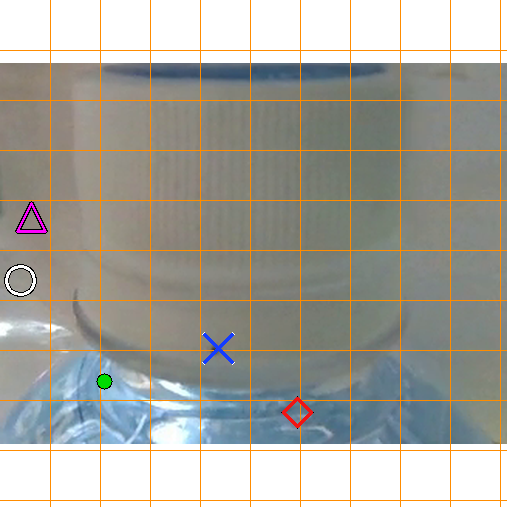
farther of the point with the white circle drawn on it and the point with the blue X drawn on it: the point with the white circle drawn on it
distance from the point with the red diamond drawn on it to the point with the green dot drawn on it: 2 cm
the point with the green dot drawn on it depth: 7 cm
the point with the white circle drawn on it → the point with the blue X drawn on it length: 9 cm
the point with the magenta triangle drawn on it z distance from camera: 14 cm
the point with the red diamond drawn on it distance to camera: 7 cm
